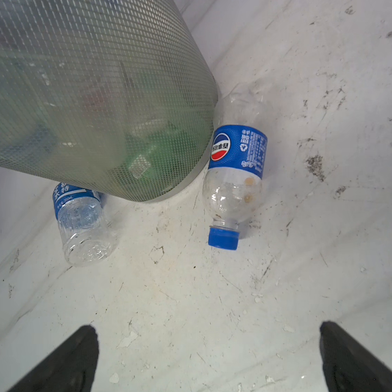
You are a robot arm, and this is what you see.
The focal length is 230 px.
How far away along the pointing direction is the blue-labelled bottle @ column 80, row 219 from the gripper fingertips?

21.7 centimeters

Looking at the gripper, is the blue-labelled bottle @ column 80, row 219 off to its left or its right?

Left

